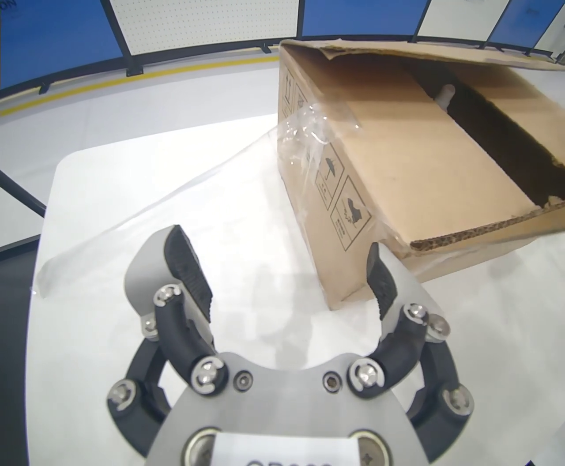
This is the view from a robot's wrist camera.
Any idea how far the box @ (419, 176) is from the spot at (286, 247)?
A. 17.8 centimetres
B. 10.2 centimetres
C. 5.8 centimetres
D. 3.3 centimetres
A.
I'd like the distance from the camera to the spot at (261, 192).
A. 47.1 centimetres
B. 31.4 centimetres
B.
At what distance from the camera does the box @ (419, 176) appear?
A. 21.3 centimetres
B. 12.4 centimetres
B.
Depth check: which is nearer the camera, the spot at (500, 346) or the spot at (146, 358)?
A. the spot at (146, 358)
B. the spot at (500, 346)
A.
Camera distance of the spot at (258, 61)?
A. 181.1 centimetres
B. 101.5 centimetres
A.
